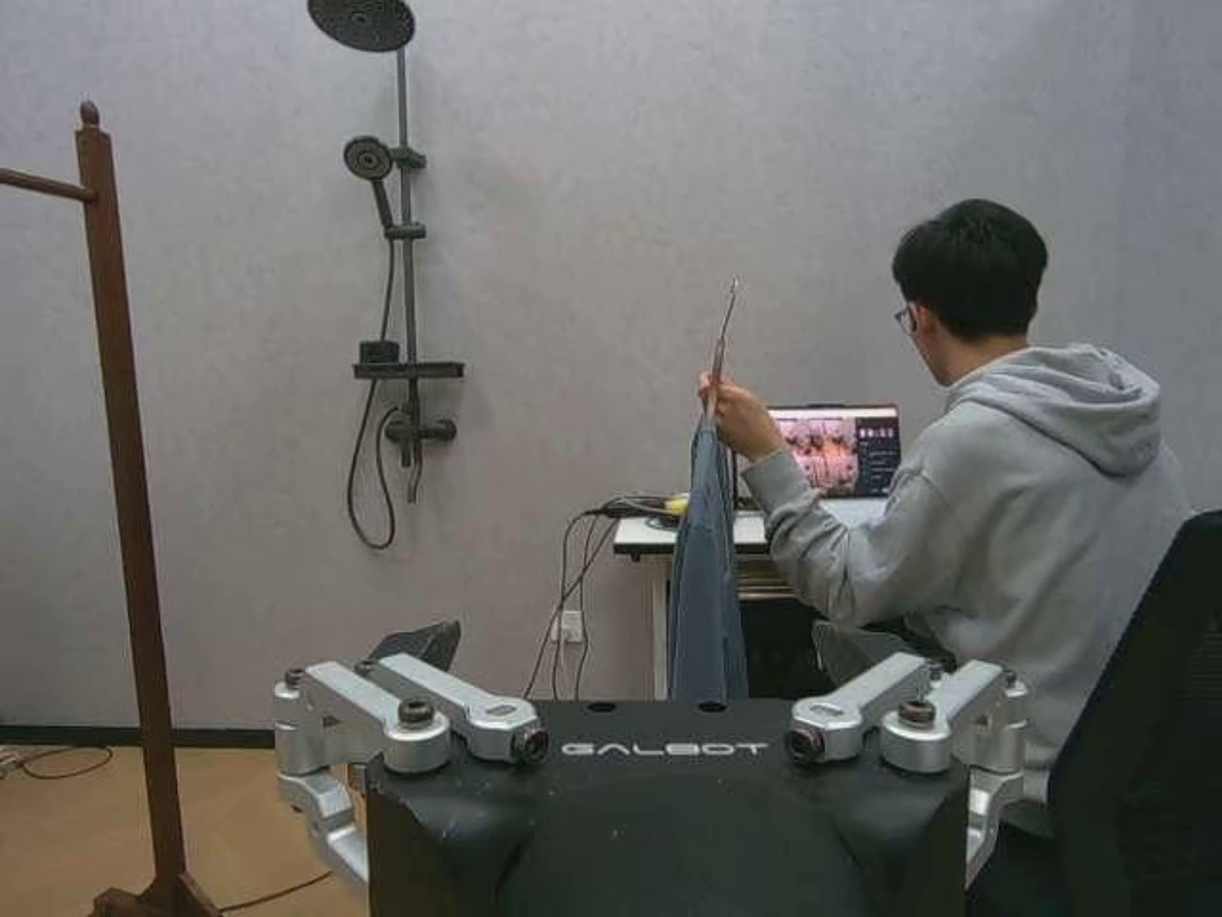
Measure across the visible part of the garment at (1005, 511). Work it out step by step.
Physical size ≈ 44.7 cm
Edge pixels: (907, 622), (1134, 367)
Size in pixels = sqrt((1134 - 907)^2 + (622 - 367)^2) = 341 px
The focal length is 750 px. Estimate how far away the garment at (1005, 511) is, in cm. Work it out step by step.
Distance from the camera = focal length * physical size / size in pixels = 750 * 44.7 / 341 = 98.3 cm
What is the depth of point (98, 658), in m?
2.257
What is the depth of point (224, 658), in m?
2.210
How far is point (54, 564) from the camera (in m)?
2.237
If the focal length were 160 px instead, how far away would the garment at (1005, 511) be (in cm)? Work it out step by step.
Distance from the camera = focal length * physical size / size in pixels = 160 * 44.7 / 341 = 21.0 cm
